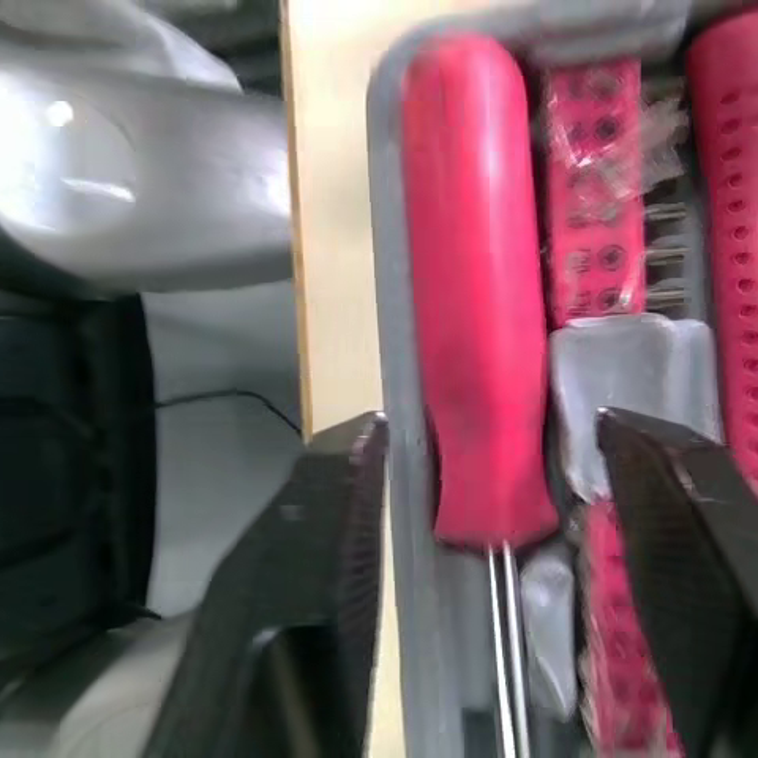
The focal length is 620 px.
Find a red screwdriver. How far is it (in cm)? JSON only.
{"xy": [468, 174], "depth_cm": 11.2}
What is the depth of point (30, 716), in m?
0.232
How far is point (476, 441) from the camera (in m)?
0.116
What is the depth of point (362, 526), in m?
0.072
